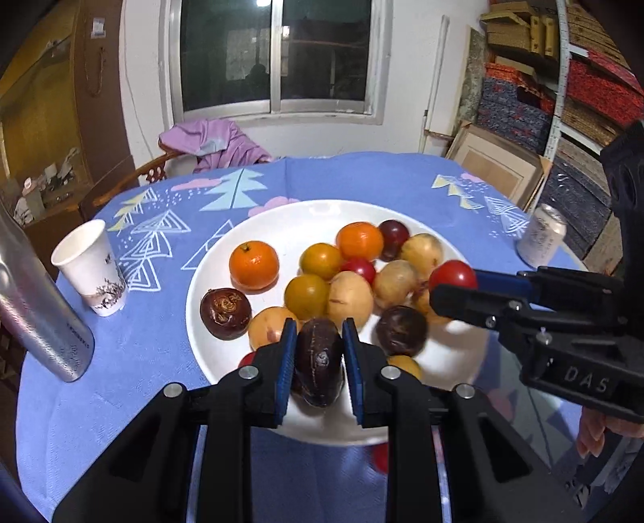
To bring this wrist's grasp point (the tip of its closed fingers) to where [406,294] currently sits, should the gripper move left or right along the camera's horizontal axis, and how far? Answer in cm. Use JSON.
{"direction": "right", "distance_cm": 6.9}

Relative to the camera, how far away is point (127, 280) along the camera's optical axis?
229 mm

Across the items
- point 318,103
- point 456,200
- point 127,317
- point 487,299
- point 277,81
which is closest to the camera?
point 487,299

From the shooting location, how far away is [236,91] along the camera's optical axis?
40.96 inches

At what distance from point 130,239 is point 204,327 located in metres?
0.234

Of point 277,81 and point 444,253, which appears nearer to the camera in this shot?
point 444,253

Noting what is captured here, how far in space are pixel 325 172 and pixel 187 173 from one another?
945mm

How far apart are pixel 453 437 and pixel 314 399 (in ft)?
0.221

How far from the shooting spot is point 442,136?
4.139 feet

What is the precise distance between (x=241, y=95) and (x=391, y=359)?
141.9 centimetres

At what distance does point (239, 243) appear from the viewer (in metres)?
0.244

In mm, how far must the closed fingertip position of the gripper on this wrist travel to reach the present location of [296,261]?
133

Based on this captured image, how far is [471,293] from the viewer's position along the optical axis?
0.104m

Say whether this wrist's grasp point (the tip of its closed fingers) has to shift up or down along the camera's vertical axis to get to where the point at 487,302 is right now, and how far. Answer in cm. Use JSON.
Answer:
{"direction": "up", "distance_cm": 1.7}

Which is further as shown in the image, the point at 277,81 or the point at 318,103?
the point at 318,103

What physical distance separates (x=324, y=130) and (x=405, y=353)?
1294 millimetres

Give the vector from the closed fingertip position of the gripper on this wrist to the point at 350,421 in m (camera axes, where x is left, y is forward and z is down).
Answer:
(-0.020, 0.002, 0.063)

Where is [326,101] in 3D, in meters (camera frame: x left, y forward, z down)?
(-0.044, 1.172, -0.916)

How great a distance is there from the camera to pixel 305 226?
28.2 cm

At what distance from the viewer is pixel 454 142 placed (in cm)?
123.8

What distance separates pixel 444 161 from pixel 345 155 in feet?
0.871

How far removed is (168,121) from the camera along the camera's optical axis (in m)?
0.955

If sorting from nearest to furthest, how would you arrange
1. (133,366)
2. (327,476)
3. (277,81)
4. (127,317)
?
1. (327,476)
2. (133,366)
3. (127,317)
4. (277,81)

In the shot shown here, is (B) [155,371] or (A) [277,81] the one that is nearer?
(B) [155,371]

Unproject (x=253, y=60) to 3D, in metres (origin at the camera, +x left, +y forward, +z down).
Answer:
(0.340, 0.935, -1.079)

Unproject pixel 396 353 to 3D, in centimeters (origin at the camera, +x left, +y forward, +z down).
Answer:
(-5.5, 16.1, 6.2)

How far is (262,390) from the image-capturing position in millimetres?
74
